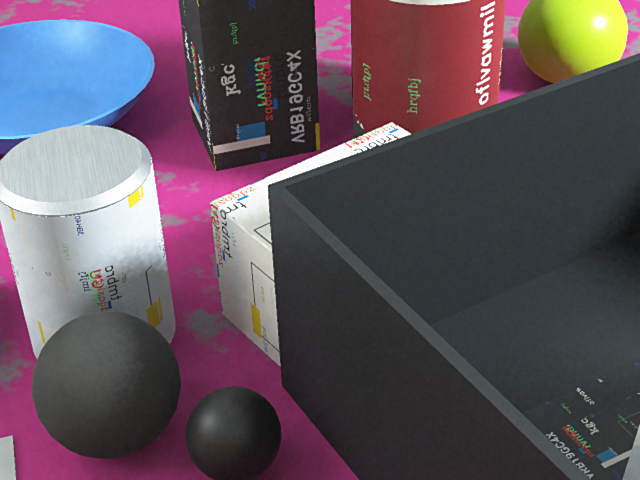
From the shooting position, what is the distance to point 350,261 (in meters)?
0.431

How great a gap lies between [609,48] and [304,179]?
0.345 metres

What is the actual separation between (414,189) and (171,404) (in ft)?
0.489

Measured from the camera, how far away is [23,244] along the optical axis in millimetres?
503

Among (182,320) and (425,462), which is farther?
(182,320)

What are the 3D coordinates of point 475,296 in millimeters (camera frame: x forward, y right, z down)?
(583, 82, 30)

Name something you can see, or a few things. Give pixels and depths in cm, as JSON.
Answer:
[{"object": "can", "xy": [84, 229], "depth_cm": 49.3}]

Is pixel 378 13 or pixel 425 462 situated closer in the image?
pixel 425 462

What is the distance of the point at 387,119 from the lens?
64.2 centimetres

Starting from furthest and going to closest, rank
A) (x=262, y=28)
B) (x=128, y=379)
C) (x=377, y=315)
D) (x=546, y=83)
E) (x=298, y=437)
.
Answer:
(x=546, y=83) → (x=262, y=28) → (x=298, y=437) → (x=128, y=379) → (x=377, y=315)

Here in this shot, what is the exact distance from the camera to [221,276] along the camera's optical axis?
57.2 cm

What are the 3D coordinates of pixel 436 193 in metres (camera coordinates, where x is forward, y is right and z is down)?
(0.526, 0.055, -0.022)

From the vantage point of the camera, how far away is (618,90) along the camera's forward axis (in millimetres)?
558

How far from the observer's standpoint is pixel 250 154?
704mm

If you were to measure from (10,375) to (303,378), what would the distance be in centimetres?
15.5

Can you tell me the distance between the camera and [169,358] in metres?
0.496

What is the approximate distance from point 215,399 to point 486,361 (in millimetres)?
147

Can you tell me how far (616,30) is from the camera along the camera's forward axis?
0.738 m
